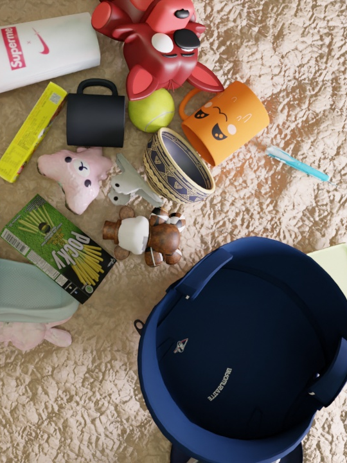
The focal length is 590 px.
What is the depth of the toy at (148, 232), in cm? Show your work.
Edge pixels: (102, 236), (180, 236)
Real size ≈ 11.2 cm
Size in the image = 180 - 102 = 78 px
Depth = focal length * real size / size in the image = 590 * 11.2 / 78 = 84.7 cm
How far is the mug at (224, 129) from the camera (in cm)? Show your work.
Edge pixels: (188, 140), (252, 91)
Real size ≈ 11.4 cm
Size in the image = sqrt((252 - 188)^2 + (140 - 91)^2) = 81 px
Depth = focal length * real size / size in the image = 590 * 11.4 / 81 = 83.0 cm
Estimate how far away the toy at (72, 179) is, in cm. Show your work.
Edge pixels: (39, 156), (83, 212)
Real size ≈ 10.0 cm
Size in the image = sqrt((83 - 39)^2 + (212 - 156)^2) = 71 px
Depth = focal length * real size / size in the image = 590 * 10.0 / 71 = 83.1 cm
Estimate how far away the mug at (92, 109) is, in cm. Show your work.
Edge pixels: (95, 78), (95, 146)
Real size ≈ 9.5 cm
Size in the image = 146 - 78 = 68 px
Depth = focal length * real size / size in the image = 590 * 9.5 / 68 = 82.4 cm
